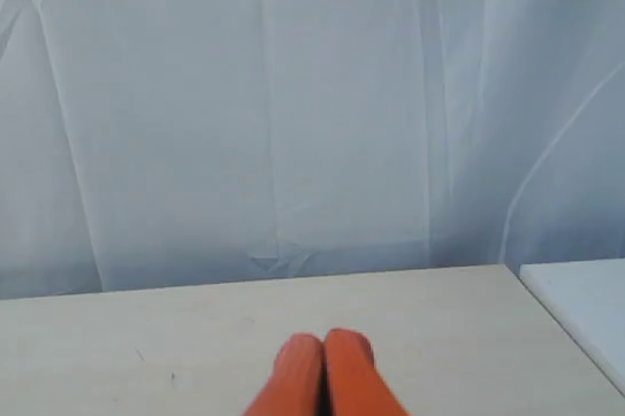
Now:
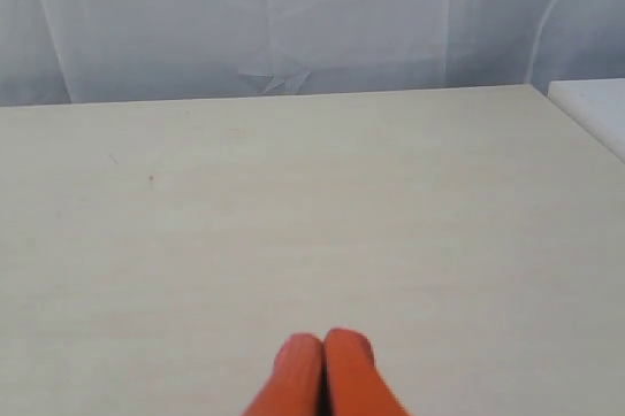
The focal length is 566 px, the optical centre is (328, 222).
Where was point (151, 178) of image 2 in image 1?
[174, 377]
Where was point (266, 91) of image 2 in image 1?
[273, 270]
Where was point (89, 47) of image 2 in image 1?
[121, 241]
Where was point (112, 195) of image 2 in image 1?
[141, 397]
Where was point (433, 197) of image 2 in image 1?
[418, 394]
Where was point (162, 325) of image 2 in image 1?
out of view
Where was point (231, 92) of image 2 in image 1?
[242, 272]
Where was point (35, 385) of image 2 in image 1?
out of view
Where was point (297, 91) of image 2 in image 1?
[300, 269]
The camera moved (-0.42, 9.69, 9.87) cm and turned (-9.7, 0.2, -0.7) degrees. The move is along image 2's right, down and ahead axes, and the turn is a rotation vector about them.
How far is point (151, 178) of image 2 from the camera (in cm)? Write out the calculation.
Match in image 1: (174, 377)
Lens distortion: small
Corrected for the turn = (174, 377) rotated by (9.7, -0.2, 0.7) degrees = (175, 276)
Shift in y = 276 - 178 = 98 px
Pixels from centre = 276 - 222 = 54 px
Depth = (focal length × move down - pixels from centre × move ahead) / shift = (566 × 9.69 - 54 × 9.87) / 98 = (5484.54 - 532.98) / 98 = 4951.56 / 98 = 50.5 cm
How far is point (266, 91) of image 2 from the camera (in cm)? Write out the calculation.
Match in image 1: (273, 270)
Lens distortion: small
Corrected for the turn = (273, 270) rotated by (9.7, -0.2, 0.7) degrees = (271, 173)
Shift in y = 173 - 91 = 82 px
Pixels from centre = 173 - 222 = -49 px
Depth = (focal length × move down - pixels from centre × move ahead) / shift = (566 × 9.69 - (-49) × 9.87) / 82 = (5484.54 - (-483.63)) / 82 = 5968.17 / 82 = 72.8 cm
